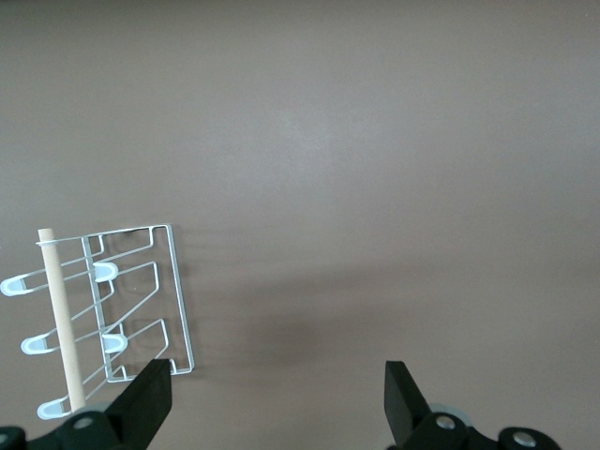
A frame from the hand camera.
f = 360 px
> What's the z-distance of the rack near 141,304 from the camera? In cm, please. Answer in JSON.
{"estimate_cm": 54}
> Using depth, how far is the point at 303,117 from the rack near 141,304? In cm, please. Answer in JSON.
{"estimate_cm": 37}
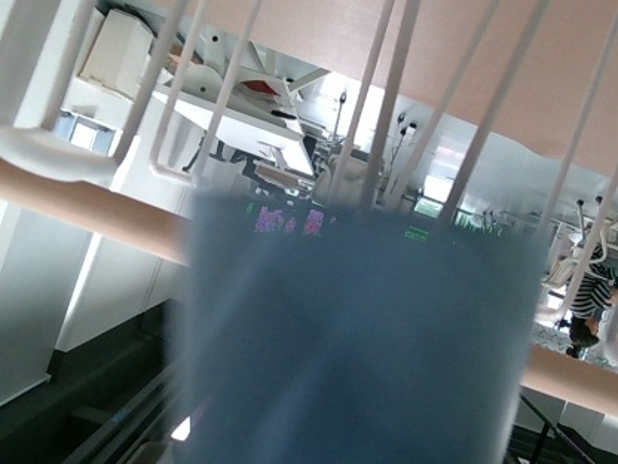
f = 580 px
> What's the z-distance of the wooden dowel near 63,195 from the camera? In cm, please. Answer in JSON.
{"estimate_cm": 17}
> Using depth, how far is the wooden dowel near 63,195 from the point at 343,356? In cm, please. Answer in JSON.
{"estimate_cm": 11}
